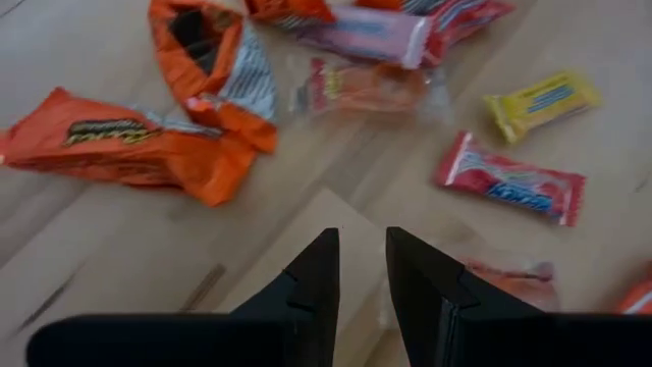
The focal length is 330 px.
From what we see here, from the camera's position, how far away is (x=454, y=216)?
142 mm

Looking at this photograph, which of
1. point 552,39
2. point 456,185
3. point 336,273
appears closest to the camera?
point 336,273

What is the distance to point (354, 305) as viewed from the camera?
129 mm

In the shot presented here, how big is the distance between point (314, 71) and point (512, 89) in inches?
3.88

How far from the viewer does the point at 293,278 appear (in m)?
0.071

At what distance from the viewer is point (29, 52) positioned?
14.2 centimetres

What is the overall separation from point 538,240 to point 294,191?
108 mm

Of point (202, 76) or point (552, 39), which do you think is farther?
point (552, 39)

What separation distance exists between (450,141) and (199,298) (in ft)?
0.408

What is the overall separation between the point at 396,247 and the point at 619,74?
0.171 m

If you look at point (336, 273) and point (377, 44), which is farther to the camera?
point (377, 44)

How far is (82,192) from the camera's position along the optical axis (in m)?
0.129

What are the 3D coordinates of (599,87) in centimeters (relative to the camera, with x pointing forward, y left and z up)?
(16.6, -13.8, 5.1)

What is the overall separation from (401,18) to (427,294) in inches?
4.73

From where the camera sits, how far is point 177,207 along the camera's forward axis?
5.17 inches

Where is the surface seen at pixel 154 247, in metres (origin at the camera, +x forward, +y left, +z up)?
(0.127, 0.067, -0.023)

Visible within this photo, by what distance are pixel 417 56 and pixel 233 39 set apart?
2.95 inches

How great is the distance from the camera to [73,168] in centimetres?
11.7

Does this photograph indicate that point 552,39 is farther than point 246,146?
Yes

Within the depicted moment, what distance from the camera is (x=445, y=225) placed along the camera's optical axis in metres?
0.140

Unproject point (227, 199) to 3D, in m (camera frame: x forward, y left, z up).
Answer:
(0.125, 0.038, -0.005)

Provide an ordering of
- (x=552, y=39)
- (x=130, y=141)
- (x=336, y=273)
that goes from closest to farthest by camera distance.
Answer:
(x=336, y=273)
(x=130, y=141)
(x=552, y=39)

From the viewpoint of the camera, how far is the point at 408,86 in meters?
0.145
